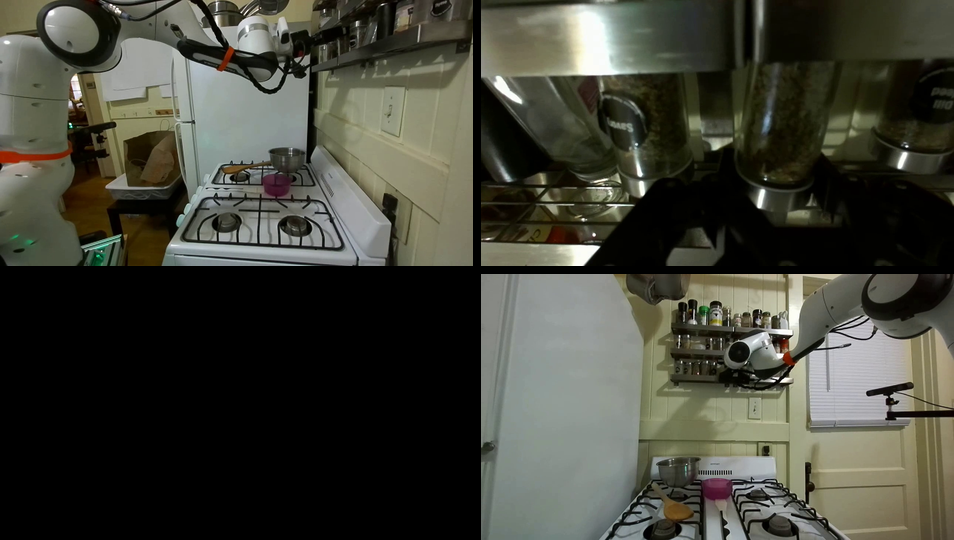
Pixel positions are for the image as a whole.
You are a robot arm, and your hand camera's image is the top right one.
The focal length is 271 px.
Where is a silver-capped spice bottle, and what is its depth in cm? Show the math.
Pixel: (784, 129)
Opposite edges: (744, 108), (826, 128)
Span in the image = sqrt((826 - 744)^2 + (128 - 108)^2) = 84 px
Physical span: about 3.9 cm
Depth = focal length * physical span / span in the image = 271 * 3.9 / 84 = 12.6 cm
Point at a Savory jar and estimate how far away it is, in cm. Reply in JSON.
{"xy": [658, 129], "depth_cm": 13.0}
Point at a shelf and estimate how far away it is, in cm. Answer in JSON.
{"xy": [850, 34], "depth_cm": 9.0}
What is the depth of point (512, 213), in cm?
19.7
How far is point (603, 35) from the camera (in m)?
0.096
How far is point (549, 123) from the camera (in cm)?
15.7
